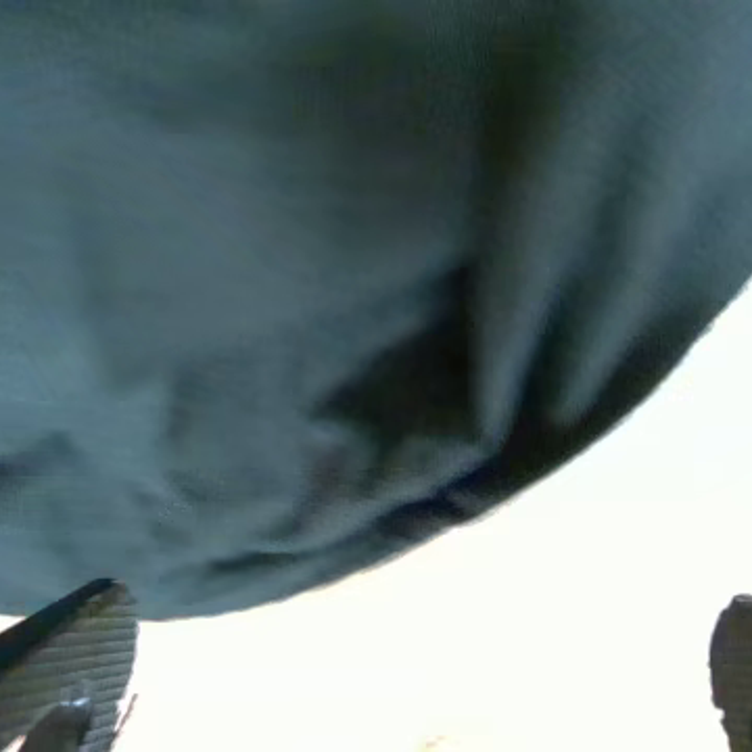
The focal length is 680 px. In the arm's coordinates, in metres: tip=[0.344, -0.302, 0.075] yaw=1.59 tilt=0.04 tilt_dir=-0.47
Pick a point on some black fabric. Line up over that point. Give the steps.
Black fabric: at (239, 270)
Spot straight below the gripper: (432, 367)
Gap right in the picture ≈ -0.042 m
Gap up in the picture ≈ 0.026 m
Picture right, in the arm's axes = (cos(yaw), sin(yaw)) = (cos(1.59), sin(1.59)) = (-0.019, 1.000)
Picture up, in the arm's axes = (-sin(yaw), cos(yaw)) = (-1.000, -0.019)
Move = gap right × picture right + gap up × picture up = -0.042 × (-0.019, 1.000) + 0.026 × (-1.000, -0.019) = (-0.025, -0.042) m
New position = tip + move = (0.344, -0.302) + (-0.025, -0.042) = (0.319, -0.344) m
Length of the move = √((-0.025)² + (-0.042)²) = 0.049 m
Lined up to begin with (within 0.02 m)? 0.049 ≥ 0.02, so no
